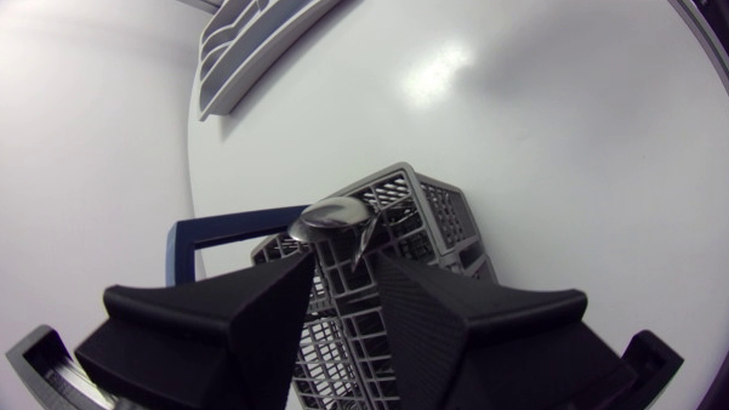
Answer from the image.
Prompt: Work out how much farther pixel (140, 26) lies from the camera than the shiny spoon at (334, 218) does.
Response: approx. 16.8 inches

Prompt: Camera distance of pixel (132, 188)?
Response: approx. 17.4 inches

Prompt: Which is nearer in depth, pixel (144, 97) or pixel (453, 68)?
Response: pixel (453, 68)

